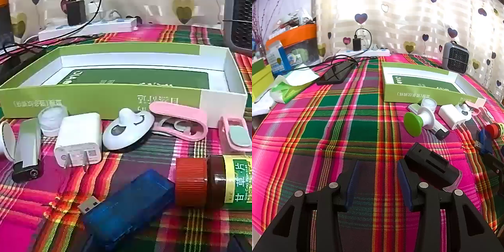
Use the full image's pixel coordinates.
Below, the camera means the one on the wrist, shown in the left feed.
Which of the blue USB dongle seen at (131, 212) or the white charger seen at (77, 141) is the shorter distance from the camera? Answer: the blue USB dongle
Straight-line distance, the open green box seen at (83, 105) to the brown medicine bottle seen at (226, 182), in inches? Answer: 5.6 inches
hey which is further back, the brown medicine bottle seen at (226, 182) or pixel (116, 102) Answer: pixel (116, 102)
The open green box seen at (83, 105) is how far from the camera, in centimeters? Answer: 21.4 centimeters
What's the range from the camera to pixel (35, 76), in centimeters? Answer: 29.5 centimeters
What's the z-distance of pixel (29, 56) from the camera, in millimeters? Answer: 435 millimeters
